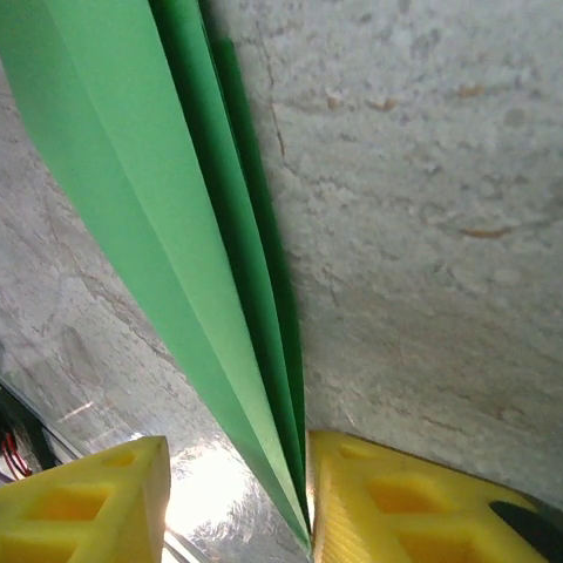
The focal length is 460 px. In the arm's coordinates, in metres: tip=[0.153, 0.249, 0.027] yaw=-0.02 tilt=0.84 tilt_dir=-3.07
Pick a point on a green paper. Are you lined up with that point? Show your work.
Green paper: pixel (86, 67)
Spot straight below the gripper: (262, 437)
Error right in the picture ≈ -0.057 m
Error up in the picture ≈ 0.070 m
Picture right, in the arm's axes = (cos(yaw), sin(yaw)) = (cos(-0.02), sin(-0.02)) = (1.000, -0.020)
Picture up, in the arm's axes = (-sin(yaw), cos(yaw)) = (0.020, 1.000)
Move = error right × picture right + error up × picture up = -0.057 × (1.000, -0.020) + 0.070 × (0.020, 1.000) = (-0.056, 0.071) m
New position = tip + move = (0.153, 0.249) + (-0.056, 0.071) = (0.097, 0.320) m
Length of the move = √((-0.056)² + 0.071²) = 0.090 m
Lined up (within 0.02 m)? 0.090 ≥ 0.02, so no
